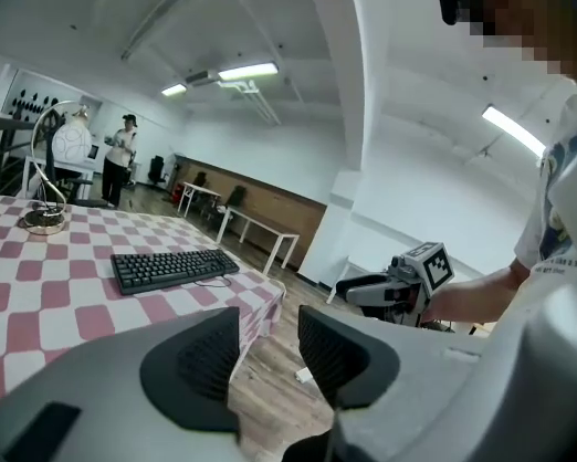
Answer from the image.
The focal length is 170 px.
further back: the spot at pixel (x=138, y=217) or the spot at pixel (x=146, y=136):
The spot at pixel (x=146, y=136)
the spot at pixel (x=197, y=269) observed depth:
1.7 ft
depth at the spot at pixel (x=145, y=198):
11.6 ft
